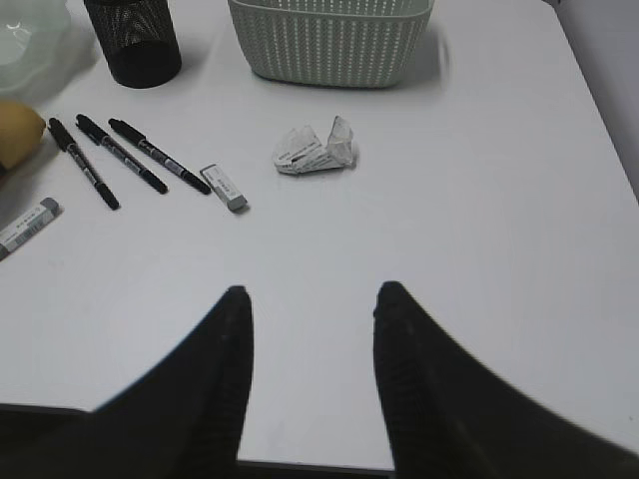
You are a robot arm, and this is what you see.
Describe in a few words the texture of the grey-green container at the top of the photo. Woven, basket-like texture
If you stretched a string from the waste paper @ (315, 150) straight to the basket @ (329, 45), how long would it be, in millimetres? 108
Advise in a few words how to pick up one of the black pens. Grip across the middle of its barrel
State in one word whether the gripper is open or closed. Open
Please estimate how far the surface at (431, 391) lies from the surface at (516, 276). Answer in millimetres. 329
